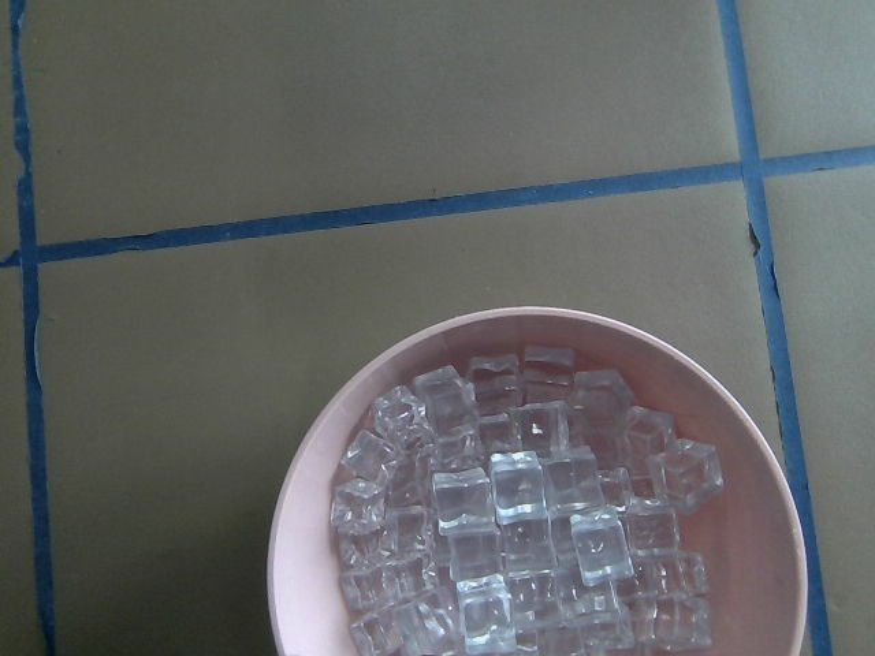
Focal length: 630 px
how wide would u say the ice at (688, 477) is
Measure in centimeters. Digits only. 3.1
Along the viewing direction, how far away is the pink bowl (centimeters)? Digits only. 26.5
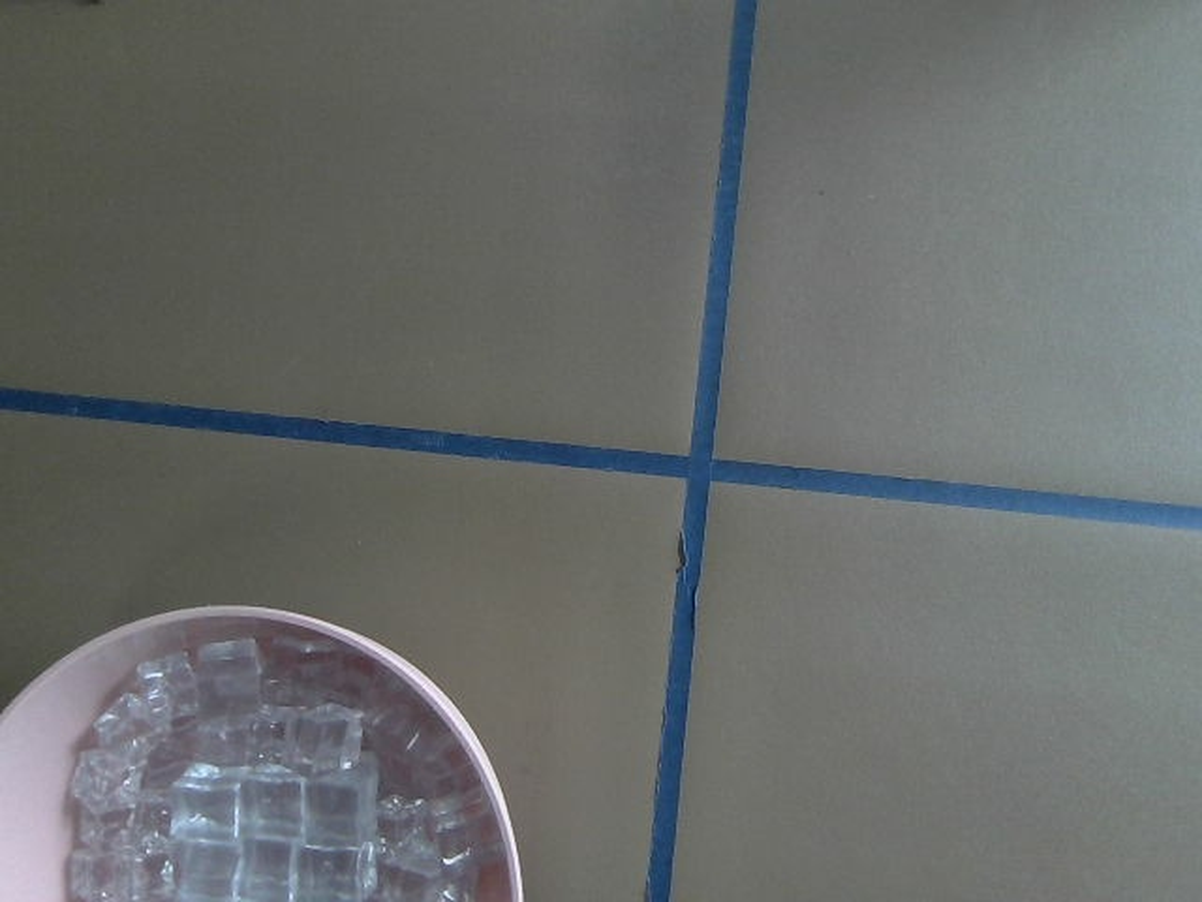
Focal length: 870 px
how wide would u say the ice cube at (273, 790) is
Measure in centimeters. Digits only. 2.3
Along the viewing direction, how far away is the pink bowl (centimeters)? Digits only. 31.3
